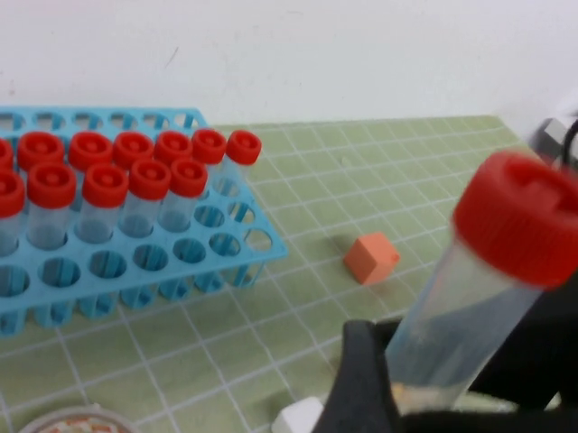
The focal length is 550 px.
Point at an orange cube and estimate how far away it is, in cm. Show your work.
Pixel: (370, 258)
Edges: (351, 274), (390, 243)
Size in pixels = sqrt((390 - 351)^2 + (274 - 243)^2) = 50 px
Actual size ≈ 4.8 cm
Distance = focal length * actual size / size in pixels = 550 * 4.8 / 50 = 52.8 cm
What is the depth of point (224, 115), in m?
0.60
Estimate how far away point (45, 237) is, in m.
0.36
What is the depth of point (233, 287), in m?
0.46
